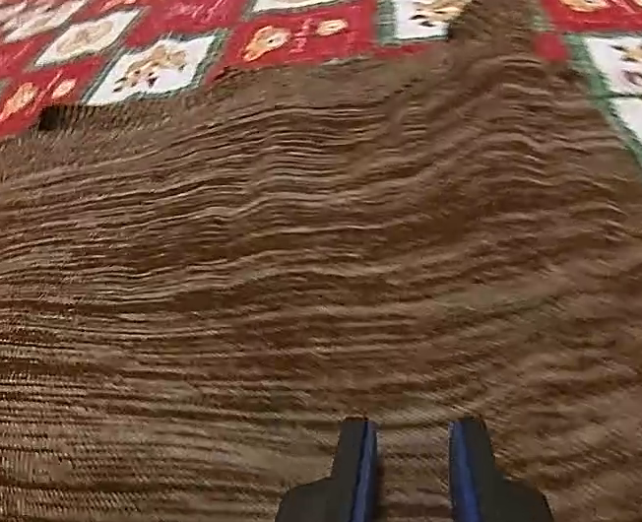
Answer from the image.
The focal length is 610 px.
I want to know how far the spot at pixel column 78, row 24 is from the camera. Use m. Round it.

0.48 meters

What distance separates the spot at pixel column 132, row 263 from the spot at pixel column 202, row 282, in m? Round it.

0.03 meters

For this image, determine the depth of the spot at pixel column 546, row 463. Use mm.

105 millimeters

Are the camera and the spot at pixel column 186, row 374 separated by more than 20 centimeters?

no

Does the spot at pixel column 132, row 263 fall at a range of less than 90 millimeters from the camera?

no

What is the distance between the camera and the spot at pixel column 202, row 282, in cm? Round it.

17 centimeters

